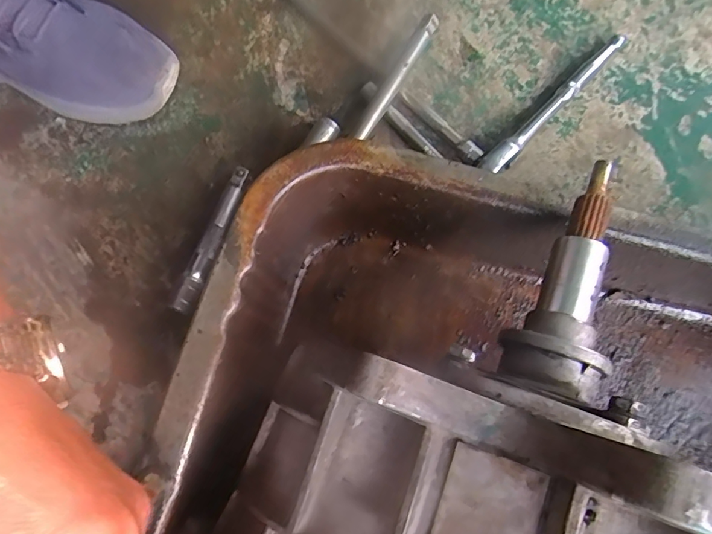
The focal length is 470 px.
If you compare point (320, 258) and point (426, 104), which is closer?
point (320, 258)

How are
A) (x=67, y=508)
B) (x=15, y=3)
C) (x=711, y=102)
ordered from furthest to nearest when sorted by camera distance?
(x=711, y=102) → (x=15, y=3) → (x=67, y=508)

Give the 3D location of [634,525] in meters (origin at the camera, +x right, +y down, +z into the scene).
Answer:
(0.095, 0.088, 0.161)

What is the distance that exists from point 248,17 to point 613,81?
0.34 m

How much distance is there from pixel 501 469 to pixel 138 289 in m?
0.31

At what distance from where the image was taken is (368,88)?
0.41 meters

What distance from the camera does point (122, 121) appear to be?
41.4cm

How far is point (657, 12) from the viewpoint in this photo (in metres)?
0.43

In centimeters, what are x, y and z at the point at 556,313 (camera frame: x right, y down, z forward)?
(10.0, 2.3, 23.4)

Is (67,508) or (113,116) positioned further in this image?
(113,116)

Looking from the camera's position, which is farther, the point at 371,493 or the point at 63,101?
the point at 63,101

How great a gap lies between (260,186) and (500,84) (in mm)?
258

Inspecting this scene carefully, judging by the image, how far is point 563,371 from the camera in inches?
8.64

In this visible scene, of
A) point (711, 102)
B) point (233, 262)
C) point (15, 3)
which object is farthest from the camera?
point (711, 102)

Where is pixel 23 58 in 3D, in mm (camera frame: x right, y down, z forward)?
(-261, -164, 370)

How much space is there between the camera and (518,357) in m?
0.23

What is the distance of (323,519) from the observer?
7.84 inches

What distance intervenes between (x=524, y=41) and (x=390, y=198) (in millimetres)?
243

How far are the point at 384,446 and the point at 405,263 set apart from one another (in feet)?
0.63

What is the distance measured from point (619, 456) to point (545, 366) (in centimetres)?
7.8

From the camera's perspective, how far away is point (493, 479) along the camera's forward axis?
17.7cm

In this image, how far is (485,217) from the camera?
11.59 inches

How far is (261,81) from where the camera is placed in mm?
426
